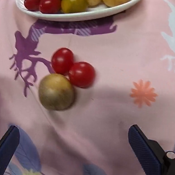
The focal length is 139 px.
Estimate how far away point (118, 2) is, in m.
0.166
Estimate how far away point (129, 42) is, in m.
0.174
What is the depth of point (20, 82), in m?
0.183
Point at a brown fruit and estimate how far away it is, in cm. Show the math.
Position in the image: (56, 91)
Endpoints: (38, 92), (76, 92)
Size in pixels = 76 - 38 = 38 px
True size ~ 4.1 cm
Distance from the camera = focal length * true size / size in pixels = 139 * 4.1 / 38 = 15.0 cm
